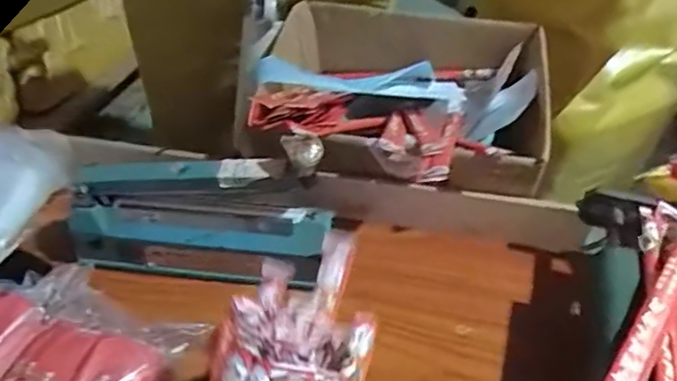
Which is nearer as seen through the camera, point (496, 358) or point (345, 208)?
point (496, 358)

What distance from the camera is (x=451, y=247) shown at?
70.9 centimetres

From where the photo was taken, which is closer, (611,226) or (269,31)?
(611,226)

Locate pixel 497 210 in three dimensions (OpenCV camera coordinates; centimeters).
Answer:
(18.6, 2.3, 68.1)

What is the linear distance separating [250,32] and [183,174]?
1.104 feet

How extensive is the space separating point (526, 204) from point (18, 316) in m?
0.553

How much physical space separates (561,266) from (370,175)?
0.247 meters

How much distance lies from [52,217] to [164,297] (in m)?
0.225

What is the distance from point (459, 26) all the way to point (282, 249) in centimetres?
43.5

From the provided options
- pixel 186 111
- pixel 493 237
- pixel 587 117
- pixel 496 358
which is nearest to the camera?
pixel 496 358

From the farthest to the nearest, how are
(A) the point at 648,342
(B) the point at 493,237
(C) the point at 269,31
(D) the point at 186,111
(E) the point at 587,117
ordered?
1. (D) the point at 186,111
2. (E) the point at 587,117
3. (C) the point at 269,31
4. (B) the point at 493,237
5. (A) the point at 648,342

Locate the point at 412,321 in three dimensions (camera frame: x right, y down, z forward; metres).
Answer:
(0.081, 0.144, 0.641)

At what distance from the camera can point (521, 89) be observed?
2.491 feet

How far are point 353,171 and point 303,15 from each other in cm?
27.0

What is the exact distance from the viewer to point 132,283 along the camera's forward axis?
67.9 cm

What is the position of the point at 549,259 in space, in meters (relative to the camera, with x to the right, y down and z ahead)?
(0.249, 0.081, 0.688)

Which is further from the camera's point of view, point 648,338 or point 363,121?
point 363,121

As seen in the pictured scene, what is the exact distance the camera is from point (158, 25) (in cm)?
104.6

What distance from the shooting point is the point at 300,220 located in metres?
0.640

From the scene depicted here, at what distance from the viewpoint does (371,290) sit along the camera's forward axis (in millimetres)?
657

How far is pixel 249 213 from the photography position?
645 millimetres

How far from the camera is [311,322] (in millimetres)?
480

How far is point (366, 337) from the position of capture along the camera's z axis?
1.358 ft
